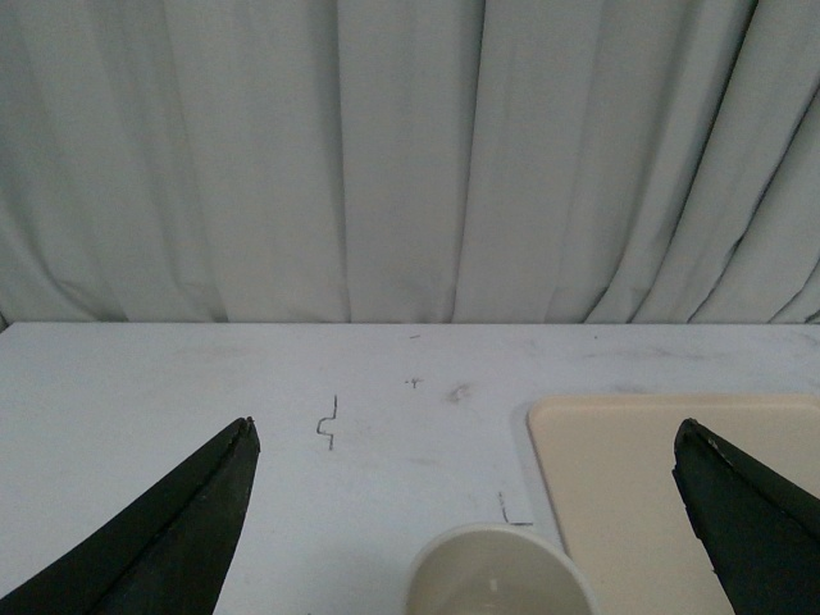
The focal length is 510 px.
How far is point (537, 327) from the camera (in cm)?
62.2
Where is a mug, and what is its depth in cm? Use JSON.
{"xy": [482, 569], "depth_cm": 29.2}
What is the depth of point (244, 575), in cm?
33.6
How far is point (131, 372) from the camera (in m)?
0.530
